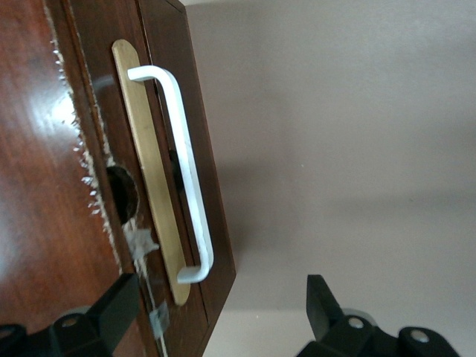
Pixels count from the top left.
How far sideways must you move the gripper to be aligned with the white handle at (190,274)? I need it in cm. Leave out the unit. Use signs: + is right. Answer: -2.9
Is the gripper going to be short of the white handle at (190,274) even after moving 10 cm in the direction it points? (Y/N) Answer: N
